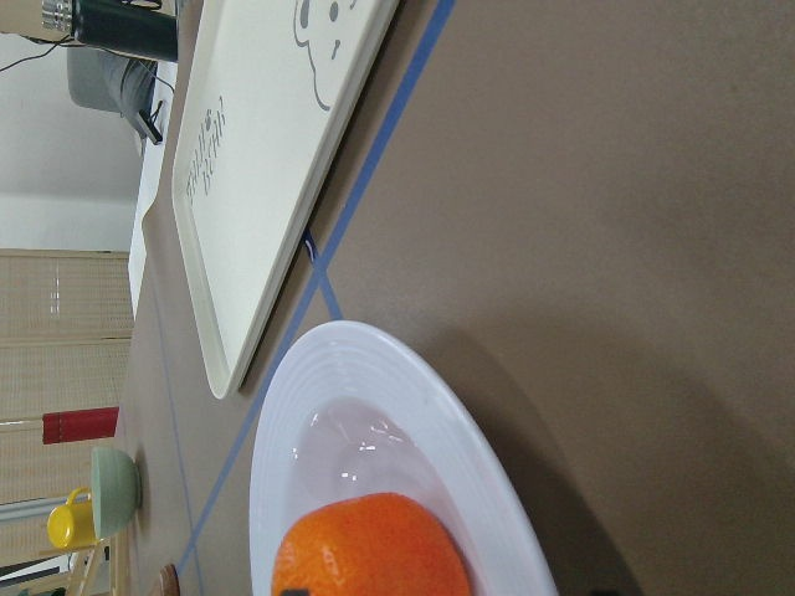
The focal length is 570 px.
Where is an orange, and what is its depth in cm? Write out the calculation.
Location: (374, 545)
Edge pixels: (281, 544), (454, 544)
Size in the image = 454 − 281 = 173 px
Real size ≈ 5.9 cm
Distance from the camera = focal length × real size ÷ size in the image = 570 × 5.9 ÷ 173 = 19.4 cm
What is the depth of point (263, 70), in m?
0.37
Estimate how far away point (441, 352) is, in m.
0.22
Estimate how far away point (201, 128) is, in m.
0.51
